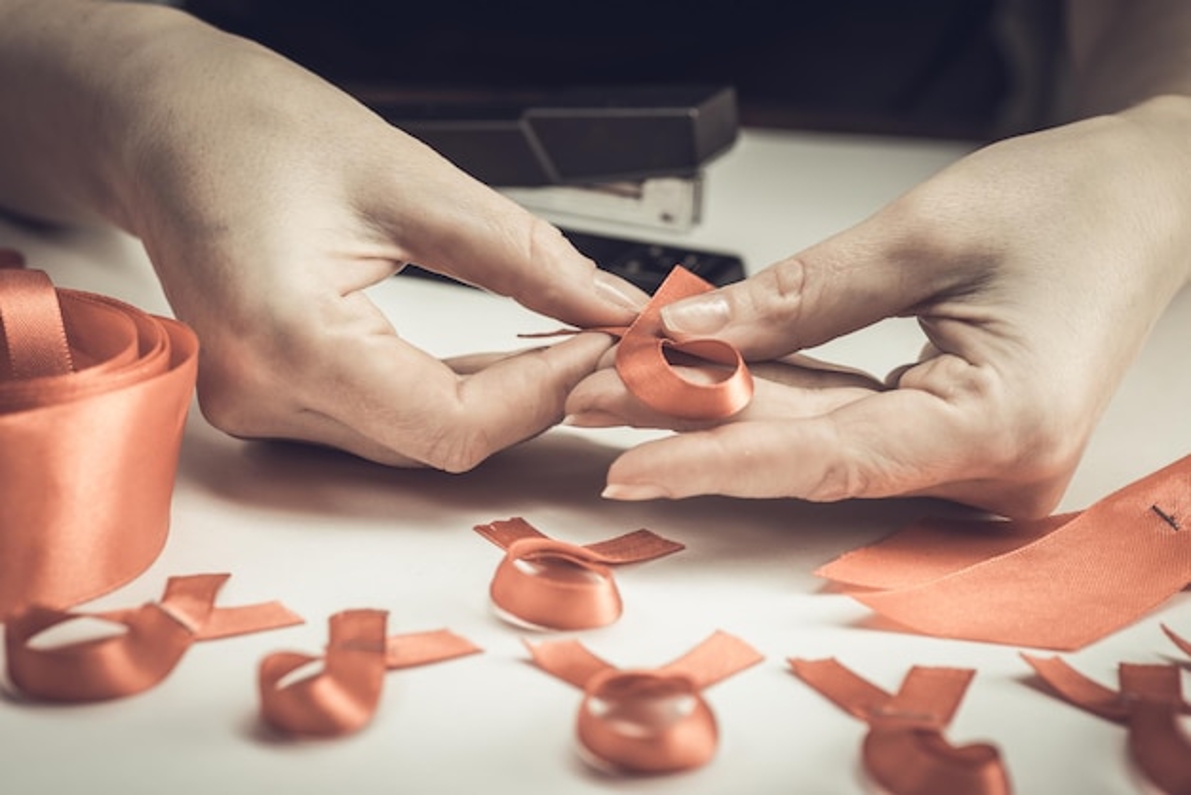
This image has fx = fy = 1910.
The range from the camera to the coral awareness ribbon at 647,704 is 0.284 m.
